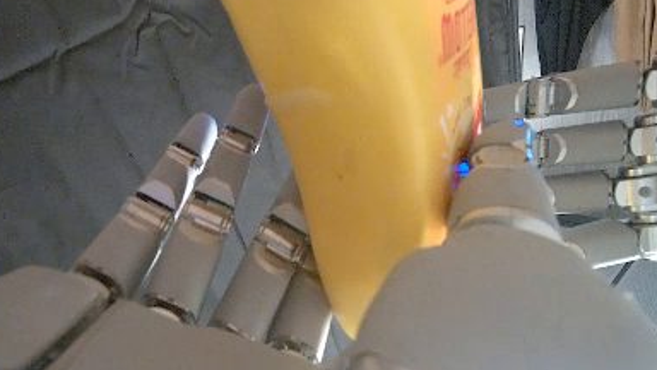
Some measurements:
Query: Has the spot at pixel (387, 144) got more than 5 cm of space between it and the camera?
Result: yes
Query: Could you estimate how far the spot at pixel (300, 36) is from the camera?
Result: 8.7 cm
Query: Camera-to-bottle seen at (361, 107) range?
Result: 9.3 cm
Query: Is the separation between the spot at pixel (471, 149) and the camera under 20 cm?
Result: yes
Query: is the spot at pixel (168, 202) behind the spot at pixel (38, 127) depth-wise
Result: no
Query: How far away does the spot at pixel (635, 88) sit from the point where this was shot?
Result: 21.0 cm
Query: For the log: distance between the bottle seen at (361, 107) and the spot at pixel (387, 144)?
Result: 1.0 cm
